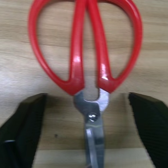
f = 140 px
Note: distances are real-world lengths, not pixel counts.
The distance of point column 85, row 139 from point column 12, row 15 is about 11 centimeters.
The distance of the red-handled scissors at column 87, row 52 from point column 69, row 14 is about 3 centimeters.
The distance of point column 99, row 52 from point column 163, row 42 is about 6 centimeters.
